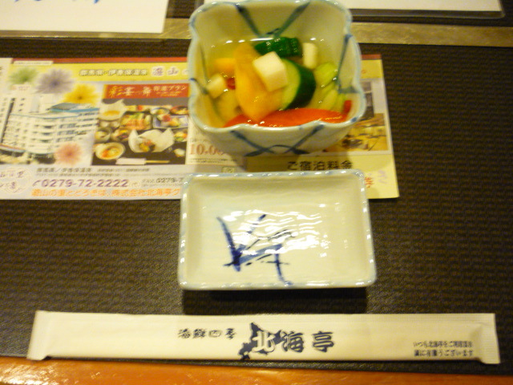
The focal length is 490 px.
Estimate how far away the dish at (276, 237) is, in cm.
27.5
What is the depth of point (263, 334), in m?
0.256
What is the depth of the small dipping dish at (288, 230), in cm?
27.5
